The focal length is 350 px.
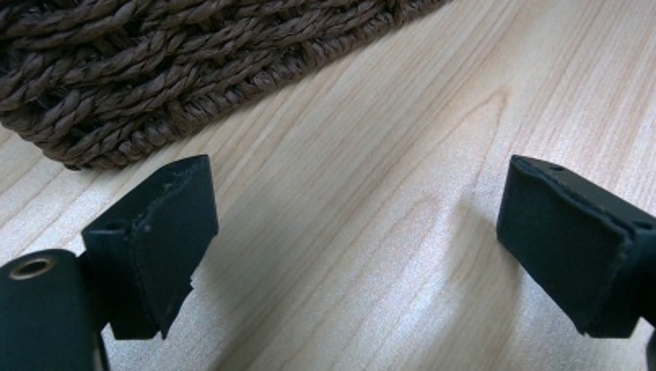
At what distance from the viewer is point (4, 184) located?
110 mm

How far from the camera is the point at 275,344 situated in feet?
0.297

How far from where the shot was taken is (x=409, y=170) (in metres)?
0.111

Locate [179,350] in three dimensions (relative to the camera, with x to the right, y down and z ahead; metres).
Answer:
(-0.038, 0.042, 0.090)

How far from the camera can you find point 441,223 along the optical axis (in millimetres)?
104

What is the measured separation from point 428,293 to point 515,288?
2.4 centimetres

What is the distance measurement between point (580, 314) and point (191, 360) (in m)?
0.089

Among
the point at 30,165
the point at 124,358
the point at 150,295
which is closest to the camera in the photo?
the point at 150,295

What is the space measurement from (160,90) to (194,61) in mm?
12

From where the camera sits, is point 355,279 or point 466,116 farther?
point 466,116

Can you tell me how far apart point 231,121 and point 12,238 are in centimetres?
7.1

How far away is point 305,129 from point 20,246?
8.9 cm

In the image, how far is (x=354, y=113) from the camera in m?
0.119

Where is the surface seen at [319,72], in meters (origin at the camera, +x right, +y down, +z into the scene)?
(-0.003, -0.040, 0.126)

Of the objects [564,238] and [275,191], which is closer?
[564,238]

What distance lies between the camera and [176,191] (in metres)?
0.076

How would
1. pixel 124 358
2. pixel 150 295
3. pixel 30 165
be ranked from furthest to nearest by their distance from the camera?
pixel 30 165
pixel 124 358
pixel 150 295

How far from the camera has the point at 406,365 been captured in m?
0.088

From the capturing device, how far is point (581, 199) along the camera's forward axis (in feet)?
0.220

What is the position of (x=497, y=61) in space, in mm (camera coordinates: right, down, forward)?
(63, -46, 129)

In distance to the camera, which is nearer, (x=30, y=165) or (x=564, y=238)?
(x=564, y=238)

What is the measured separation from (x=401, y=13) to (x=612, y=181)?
88 millimetres

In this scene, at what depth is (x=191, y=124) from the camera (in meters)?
0.109
